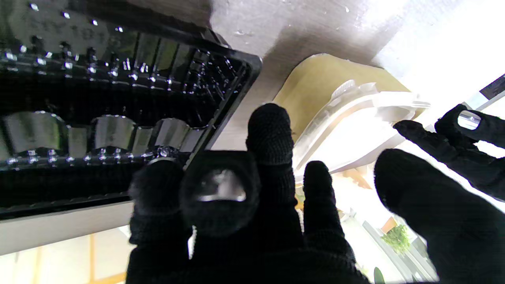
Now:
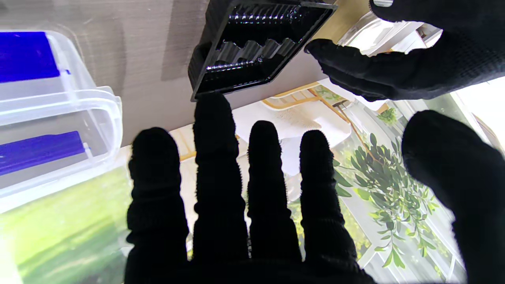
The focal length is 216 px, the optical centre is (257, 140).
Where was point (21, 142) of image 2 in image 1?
out of view
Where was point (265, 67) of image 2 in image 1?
hidden
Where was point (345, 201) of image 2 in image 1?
out of view
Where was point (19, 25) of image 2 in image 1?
out of view
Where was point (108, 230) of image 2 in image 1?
out of view
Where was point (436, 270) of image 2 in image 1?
out of view
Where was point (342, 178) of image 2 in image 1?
out of view
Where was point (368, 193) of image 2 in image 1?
out of view
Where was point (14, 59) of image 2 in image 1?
out of view
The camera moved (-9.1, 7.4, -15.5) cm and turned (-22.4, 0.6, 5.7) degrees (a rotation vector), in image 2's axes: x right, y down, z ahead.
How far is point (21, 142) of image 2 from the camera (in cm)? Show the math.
Match in image 1: out of view, so can't triangulate
Depth ≈ 20.9 cm
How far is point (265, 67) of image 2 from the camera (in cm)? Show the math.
Match in image 1: hidden, so can't triangulate
Depth ≈ 34.2 cm
